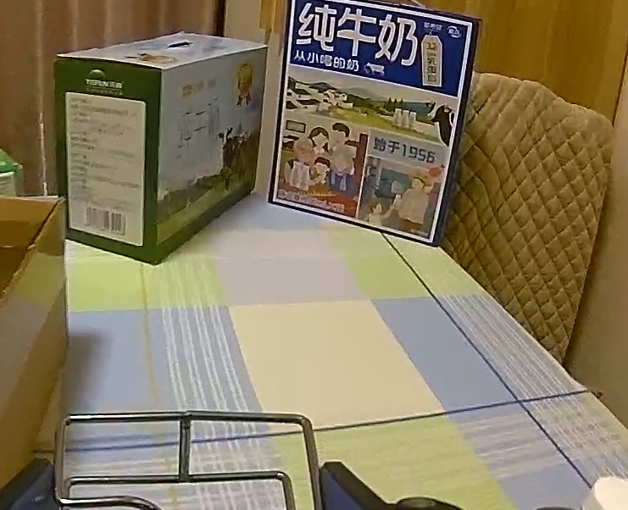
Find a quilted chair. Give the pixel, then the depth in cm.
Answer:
(529, 205), 94.5 cm

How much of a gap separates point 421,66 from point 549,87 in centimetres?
36.9

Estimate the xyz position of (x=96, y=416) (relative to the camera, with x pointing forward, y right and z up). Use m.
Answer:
(0.412, -0.150, -0.112)

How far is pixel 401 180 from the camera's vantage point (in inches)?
29.94

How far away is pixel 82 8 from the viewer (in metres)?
1.374

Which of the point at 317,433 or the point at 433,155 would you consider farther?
the point at 433,155

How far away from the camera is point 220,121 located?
0.701 metres

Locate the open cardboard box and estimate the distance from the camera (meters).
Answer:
(3, 324), 0.293 meters

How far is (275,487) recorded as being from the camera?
0.385 metres

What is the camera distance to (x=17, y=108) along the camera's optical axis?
1.432m

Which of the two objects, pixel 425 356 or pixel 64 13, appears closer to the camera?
pixel 425 356

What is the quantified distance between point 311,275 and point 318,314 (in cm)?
7.9

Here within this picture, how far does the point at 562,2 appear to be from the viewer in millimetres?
902

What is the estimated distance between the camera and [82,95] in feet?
1.894

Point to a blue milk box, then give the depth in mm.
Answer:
(372, 116), 742 mm

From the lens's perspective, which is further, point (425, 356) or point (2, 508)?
point (425, 356)

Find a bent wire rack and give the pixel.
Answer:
(185, 477)

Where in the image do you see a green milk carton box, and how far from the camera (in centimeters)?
(160, 146), 58.2 centimeters

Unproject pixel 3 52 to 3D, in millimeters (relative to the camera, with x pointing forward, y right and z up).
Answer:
(1371, -736, 521)

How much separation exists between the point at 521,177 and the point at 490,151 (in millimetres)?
76

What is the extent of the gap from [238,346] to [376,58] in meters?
0.386

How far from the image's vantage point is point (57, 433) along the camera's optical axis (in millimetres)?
382
